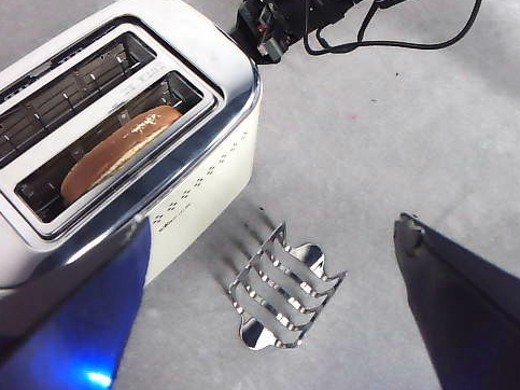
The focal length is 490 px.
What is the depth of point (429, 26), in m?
0.658
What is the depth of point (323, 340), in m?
0.462
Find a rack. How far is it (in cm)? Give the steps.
Position in the image: (281, 289)
Edge pixels: (244, 343), (313, 243)
Span in pixels = √((313 - 244)² + (343 - 243)²) = 121 px
Real span ≈ 11.6 cm
Distance from the camera = focal length × real span / span in pixels = 490 × 11.6 / 121 = 47.0 cm
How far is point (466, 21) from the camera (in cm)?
66.8
